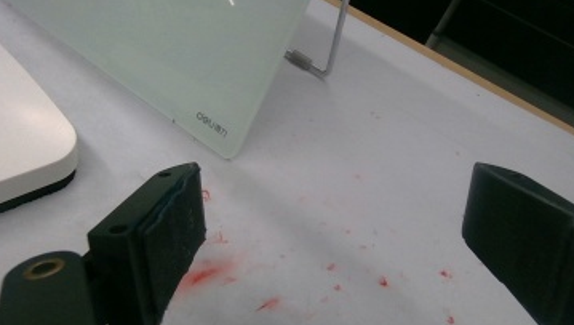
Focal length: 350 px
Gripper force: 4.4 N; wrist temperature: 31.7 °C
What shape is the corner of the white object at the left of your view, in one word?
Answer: Rounded
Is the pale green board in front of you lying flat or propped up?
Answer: Propped up
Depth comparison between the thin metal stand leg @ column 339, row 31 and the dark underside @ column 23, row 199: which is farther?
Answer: the thin metal stand leg
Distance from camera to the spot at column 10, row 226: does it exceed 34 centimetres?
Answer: no
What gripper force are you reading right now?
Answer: My gripper force reads 4.4 N.
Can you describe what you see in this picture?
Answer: Two black gripper jaws are above a white table with red marks on it, near a pale green board with a metal leg and part of a white object.
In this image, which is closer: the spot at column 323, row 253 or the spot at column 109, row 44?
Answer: the spot at column 323, row 253
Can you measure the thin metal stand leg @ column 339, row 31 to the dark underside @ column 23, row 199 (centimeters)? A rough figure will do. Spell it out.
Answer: twenty-two centimetres
